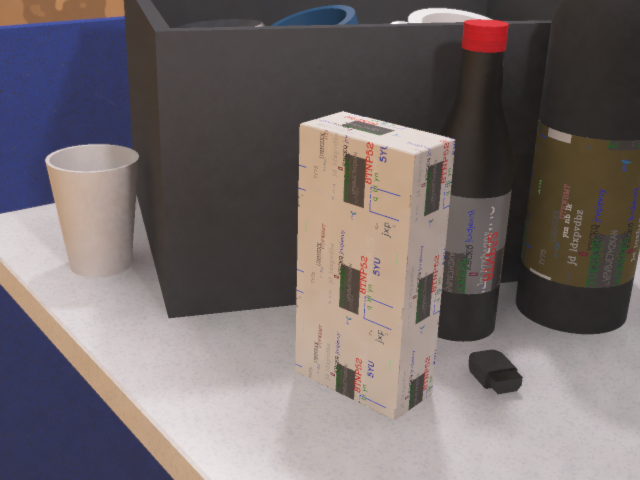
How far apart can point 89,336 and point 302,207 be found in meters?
0.205

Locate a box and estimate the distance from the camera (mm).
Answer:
(371,258), 537 mm

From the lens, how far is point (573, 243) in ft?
2.134

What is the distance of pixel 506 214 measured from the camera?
2.084ft

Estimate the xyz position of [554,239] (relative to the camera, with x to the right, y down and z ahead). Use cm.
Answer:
(17.6, 0.0, 65.8)

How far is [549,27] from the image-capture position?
2.210 ft

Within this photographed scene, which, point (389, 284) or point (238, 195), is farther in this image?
point (238, 195)

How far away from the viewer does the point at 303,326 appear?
59.6 cm

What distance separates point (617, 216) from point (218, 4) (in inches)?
18.01

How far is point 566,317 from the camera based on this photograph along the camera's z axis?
67.4 cm

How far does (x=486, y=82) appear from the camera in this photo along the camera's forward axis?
1.961 ft

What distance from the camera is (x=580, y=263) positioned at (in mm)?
654

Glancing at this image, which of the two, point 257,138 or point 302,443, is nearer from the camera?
point 302,443

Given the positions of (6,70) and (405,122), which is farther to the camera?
(6,70)

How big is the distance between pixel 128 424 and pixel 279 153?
0.222m

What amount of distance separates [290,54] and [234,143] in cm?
7.6

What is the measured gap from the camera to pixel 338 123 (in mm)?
546

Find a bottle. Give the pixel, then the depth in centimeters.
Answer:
[477, 187], 61.2 centimeters

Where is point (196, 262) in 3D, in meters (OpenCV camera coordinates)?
(-0.094, 0.017, 0.669)
